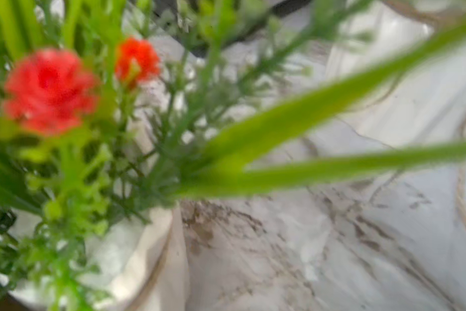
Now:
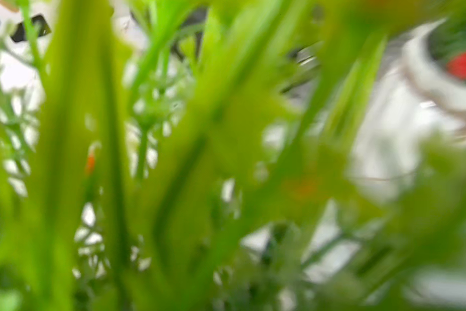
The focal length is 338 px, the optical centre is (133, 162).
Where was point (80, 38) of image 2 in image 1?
moved
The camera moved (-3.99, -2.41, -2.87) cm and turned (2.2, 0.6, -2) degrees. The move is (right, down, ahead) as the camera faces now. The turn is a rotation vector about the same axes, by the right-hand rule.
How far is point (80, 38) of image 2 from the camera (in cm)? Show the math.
In image 1: it moved, so can't triangulate
Depth by eye ≈ 4.3 cm
